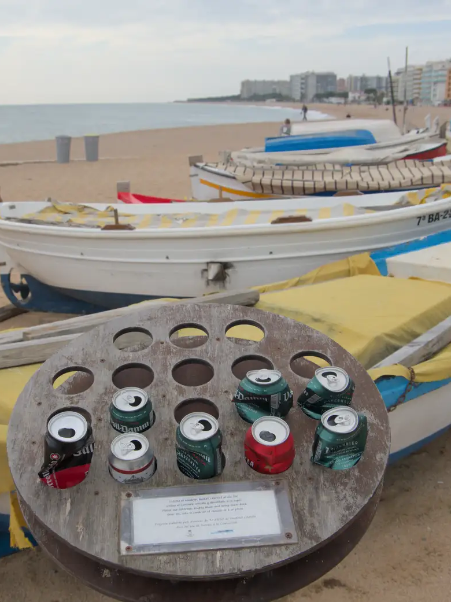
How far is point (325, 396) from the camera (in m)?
1.860
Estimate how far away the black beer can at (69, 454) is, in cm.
166.8
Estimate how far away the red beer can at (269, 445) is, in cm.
171.2
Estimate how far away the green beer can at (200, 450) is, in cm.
168.3
